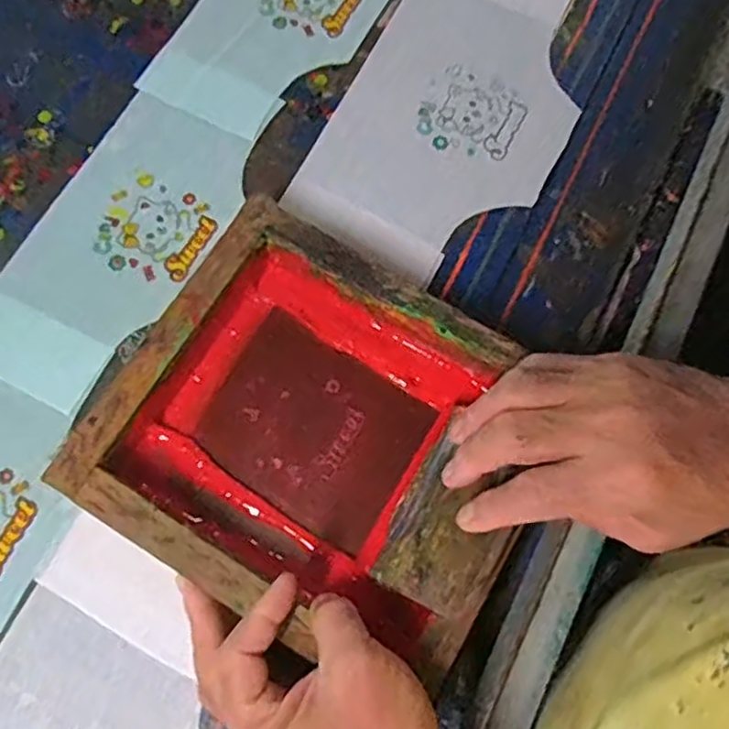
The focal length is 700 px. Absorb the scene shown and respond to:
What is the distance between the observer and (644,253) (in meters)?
0.623

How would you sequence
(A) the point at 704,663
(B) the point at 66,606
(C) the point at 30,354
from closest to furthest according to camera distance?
(A) the point at 704,663
(B) the point at 66,606
(C) the point at 30,354

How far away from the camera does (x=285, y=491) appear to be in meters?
0.462

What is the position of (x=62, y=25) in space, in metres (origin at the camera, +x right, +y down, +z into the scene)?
(-0.252, -0.284, 0.584)

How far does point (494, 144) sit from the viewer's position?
549 millimetres

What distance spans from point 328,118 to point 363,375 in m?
0.214

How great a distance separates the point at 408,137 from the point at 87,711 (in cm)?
45.5

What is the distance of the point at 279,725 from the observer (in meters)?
0.342

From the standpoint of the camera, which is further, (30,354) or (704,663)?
(30,354)

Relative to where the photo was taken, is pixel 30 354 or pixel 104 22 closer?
pixel 30 354

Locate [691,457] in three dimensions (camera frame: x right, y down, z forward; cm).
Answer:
(14.7, 4.2, 31.4)

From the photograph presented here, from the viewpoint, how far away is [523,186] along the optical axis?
1.768ft

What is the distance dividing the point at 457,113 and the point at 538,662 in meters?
0.410

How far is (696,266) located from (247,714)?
0.432 metres

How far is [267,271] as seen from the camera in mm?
496

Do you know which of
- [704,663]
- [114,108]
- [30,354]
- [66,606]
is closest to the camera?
[704,663]

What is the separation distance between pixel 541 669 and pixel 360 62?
0.471 meters

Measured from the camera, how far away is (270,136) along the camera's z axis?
0.550 metres

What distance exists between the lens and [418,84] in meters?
0.564

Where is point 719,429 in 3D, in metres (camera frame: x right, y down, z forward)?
(0.164, 0.030, 0.323)

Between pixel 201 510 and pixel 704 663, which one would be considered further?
pixel 201 510

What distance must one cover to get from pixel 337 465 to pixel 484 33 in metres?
0.381

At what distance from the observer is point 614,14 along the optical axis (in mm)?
589
